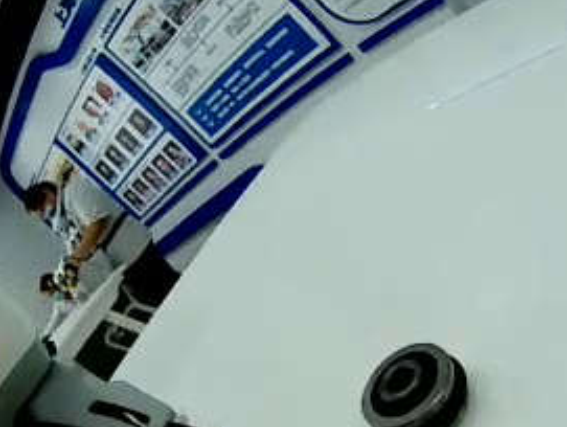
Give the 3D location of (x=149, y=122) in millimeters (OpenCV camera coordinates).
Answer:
(-920, -676, 3008)

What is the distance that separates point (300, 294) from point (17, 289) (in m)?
4.386

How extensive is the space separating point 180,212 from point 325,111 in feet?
8.502

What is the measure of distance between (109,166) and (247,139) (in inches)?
51.86

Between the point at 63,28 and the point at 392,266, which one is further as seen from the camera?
the point at 63,28

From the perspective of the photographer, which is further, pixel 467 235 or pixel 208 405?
pixel 208 405

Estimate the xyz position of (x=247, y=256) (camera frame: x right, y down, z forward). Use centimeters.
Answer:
(-4.3, 5.1, 53.1)

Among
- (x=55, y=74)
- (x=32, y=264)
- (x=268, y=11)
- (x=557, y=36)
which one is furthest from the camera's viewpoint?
(x=32, y=264)

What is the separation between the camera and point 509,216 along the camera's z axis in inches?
9.00

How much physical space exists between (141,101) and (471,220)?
2988mm

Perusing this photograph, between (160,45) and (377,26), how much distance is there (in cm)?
131.6

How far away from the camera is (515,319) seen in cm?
16.8

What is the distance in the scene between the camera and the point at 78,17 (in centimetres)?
263.5

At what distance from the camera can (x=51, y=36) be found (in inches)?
110.15

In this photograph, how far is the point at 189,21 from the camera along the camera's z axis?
2.427 m

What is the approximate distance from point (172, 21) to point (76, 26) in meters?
0.810

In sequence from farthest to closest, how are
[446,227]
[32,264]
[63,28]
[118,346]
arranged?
[32,264] → [63,28] → [118,346] → [446,227]

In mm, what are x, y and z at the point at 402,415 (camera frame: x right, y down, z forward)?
(45, 72, 147)

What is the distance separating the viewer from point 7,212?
403.0 cm

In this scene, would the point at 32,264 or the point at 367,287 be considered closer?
the point at 367,287

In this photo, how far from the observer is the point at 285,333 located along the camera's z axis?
12.05 inches

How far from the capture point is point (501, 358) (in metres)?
0.157

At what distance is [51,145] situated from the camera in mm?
3528
